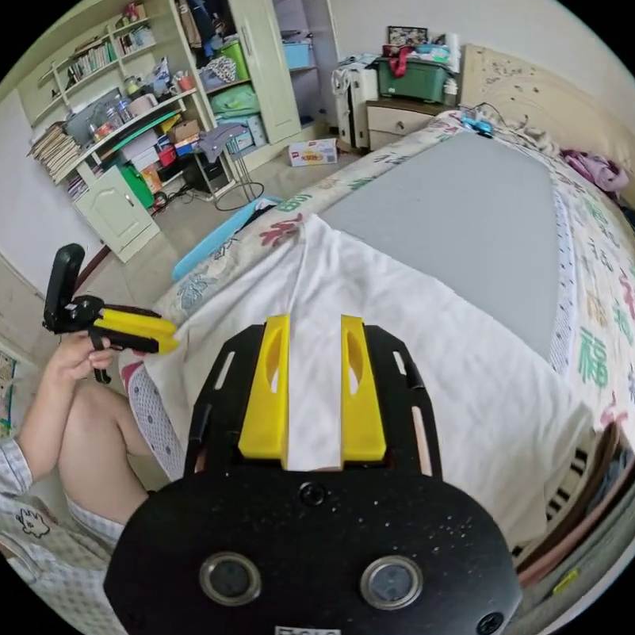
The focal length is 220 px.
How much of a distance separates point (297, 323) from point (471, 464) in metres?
0.34

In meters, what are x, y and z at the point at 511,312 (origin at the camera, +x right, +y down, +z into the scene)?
(0.376, -0.011, 0.337)

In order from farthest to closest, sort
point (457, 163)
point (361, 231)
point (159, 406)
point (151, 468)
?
point (151, 468)
point (457, 163)
point (361, 231)
point (159, 406)

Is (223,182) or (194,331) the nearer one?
(194,331)

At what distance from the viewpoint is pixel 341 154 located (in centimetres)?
226.7

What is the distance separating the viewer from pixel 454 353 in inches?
11.71

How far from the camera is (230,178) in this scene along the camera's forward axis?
2.25 m

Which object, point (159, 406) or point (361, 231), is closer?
point (159, 406)

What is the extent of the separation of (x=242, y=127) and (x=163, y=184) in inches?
55.27

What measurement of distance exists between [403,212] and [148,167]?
292.4cm

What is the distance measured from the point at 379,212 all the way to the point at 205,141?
189.7 cm

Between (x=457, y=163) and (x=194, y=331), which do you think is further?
(x=457, y=163)

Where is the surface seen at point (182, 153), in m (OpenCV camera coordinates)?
(-1.485, -1.818, 1.820)

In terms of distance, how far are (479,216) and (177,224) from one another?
2670 millimetres

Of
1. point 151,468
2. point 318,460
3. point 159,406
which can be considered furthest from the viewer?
point 151,468

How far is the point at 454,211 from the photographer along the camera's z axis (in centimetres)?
50.2

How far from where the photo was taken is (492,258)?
407 mm

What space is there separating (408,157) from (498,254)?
642 millimetres

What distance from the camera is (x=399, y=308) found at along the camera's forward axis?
34.9 centimetres

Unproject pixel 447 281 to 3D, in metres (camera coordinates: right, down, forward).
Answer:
(0.250, -0.070, 0.387)

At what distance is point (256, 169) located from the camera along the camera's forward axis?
7.991ft

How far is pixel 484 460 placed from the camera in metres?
0.22

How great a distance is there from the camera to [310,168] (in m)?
2.20
